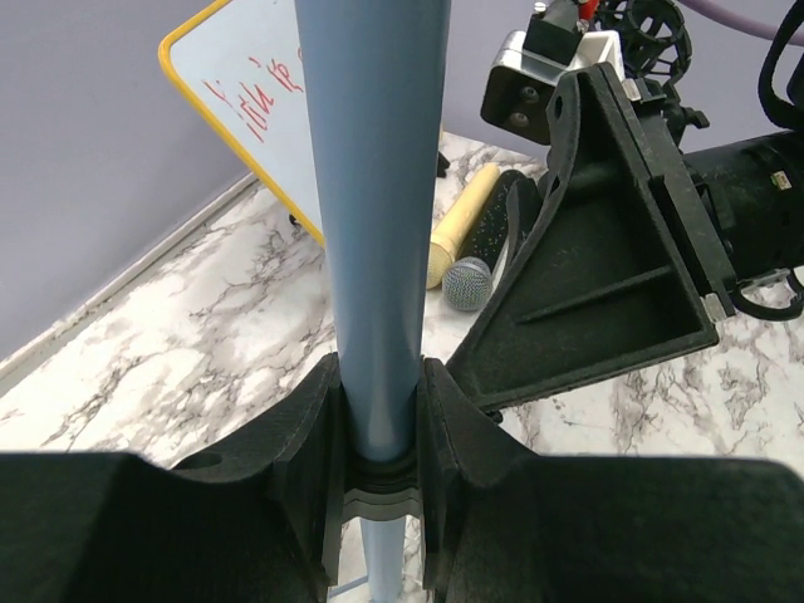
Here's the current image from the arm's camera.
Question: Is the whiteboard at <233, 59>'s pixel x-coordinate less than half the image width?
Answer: yes

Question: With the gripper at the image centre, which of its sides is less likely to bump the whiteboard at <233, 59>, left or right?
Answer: right

